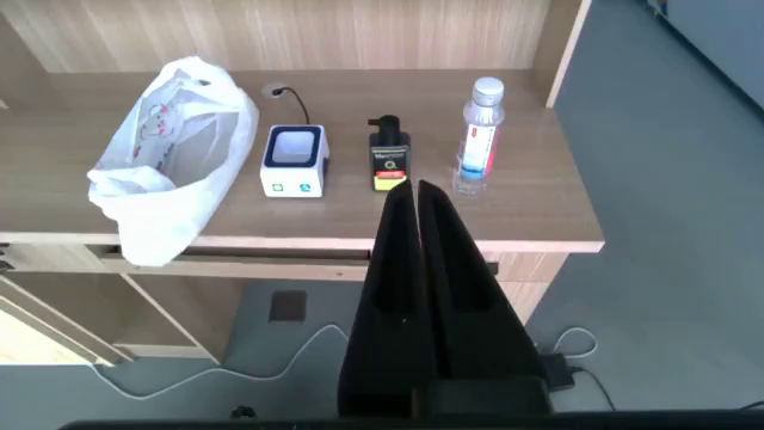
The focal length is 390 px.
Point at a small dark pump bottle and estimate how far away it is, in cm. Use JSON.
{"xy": [388, 142], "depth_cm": 57.8}
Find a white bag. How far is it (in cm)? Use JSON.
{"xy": [152, 179], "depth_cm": 57.4}
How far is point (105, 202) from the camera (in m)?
0.53
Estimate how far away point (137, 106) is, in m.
0.68
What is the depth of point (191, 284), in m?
1.03
